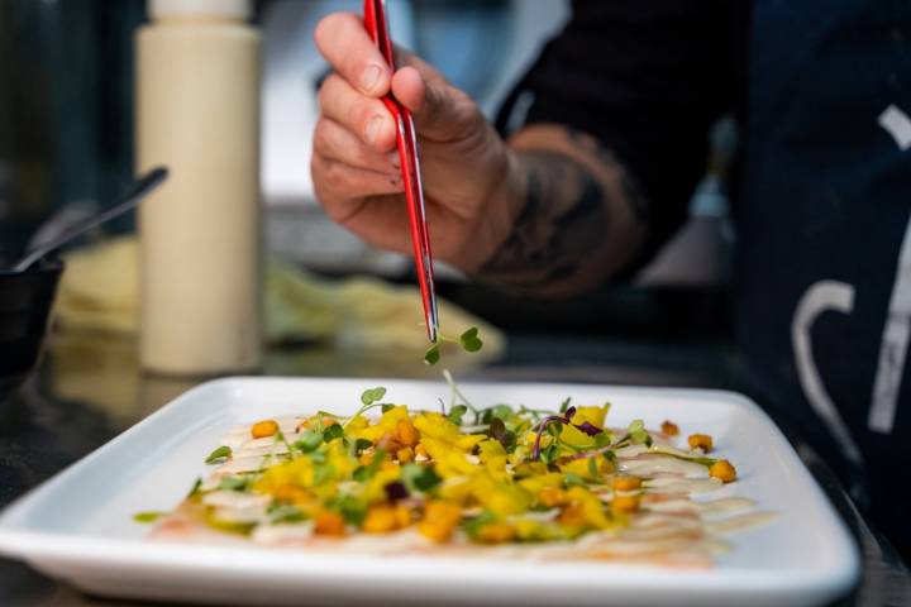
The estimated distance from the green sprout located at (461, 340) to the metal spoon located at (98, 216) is 210 millimeters.
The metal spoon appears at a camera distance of 757 millimeters.
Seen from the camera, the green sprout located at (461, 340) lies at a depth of 669 millimeters.
